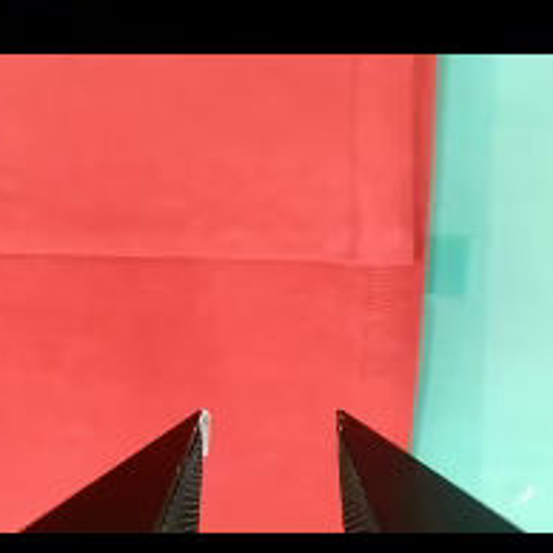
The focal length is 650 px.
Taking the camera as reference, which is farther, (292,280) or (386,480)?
(292,280)

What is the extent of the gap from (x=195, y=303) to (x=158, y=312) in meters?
0.017

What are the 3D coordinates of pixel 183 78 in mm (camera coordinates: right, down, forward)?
(-36, -76, 255)

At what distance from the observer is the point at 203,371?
0.909ft

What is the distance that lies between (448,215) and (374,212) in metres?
0.028

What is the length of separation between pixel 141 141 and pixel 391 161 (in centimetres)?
9.8

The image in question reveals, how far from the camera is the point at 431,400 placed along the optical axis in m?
0.274

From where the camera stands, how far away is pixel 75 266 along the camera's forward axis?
27.3cm

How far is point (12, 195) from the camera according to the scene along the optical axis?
26.9 cm

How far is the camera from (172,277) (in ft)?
0.887

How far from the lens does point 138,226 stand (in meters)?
0.267

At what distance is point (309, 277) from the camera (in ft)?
0.874

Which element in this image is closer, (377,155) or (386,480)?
(386,480)

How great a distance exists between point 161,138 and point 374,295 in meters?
0.105

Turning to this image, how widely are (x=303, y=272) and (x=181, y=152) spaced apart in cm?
6.8

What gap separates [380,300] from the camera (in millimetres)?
266

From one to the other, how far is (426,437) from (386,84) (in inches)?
5.64

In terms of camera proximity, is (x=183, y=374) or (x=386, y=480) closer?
(x=386, y=480)

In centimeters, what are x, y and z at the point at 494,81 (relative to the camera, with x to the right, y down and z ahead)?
(7.8, -7.0, 24.8)

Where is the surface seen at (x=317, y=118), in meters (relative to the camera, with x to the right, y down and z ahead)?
(0.015, -0.060, 0.254)

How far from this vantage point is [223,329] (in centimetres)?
27.3
